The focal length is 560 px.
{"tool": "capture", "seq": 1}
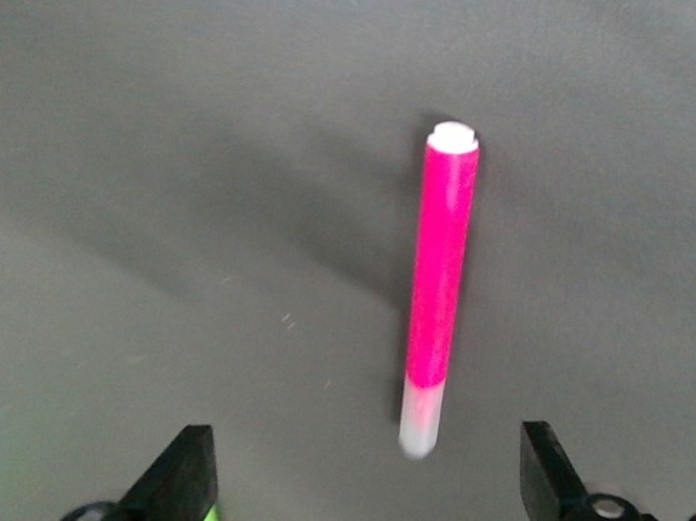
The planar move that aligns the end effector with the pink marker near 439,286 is 0.022 meters right and 0.049 meters up.
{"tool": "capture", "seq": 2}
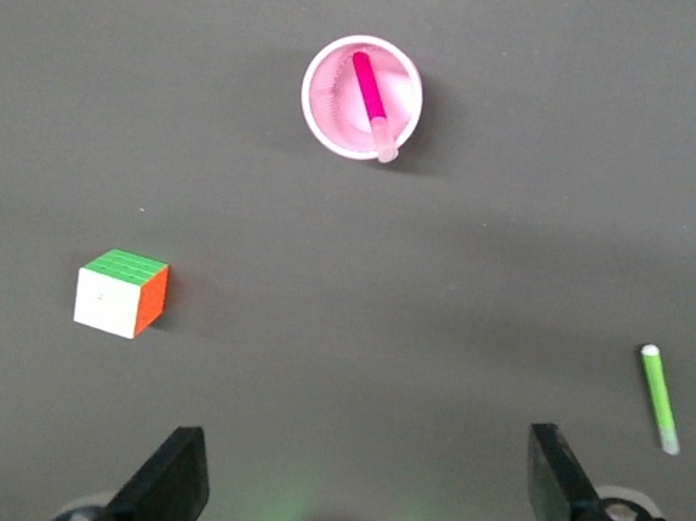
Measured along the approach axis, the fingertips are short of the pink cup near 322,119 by 0.295 meters.
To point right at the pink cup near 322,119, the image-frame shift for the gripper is up.
